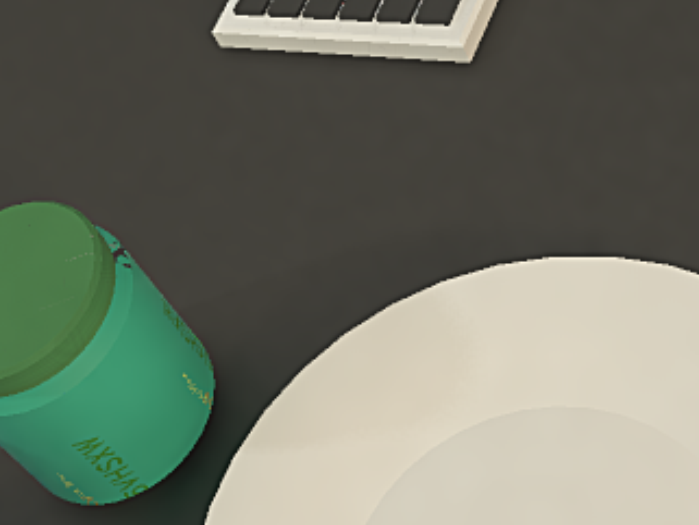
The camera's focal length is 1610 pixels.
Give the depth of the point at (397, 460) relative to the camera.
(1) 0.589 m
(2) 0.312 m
1
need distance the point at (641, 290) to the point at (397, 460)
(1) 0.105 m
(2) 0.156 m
1
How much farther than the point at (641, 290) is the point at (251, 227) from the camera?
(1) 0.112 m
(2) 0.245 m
1
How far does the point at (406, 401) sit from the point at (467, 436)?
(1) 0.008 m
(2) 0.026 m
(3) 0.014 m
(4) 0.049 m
2
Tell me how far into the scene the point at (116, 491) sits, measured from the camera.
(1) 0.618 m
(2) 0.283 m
1
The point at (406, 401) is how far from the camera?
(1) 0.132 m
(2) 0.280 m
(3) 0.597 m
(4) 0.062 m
3
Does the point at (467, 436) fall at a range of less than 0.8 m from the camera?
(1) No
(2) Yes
2
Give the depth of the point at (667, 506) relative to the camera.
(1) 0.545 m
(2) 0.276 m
1
